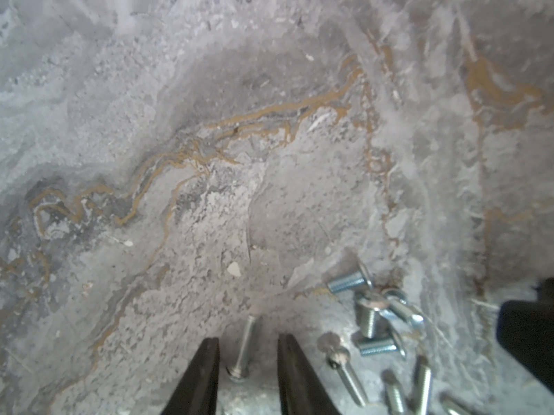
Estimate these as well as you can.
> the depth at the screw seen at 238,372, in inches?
4
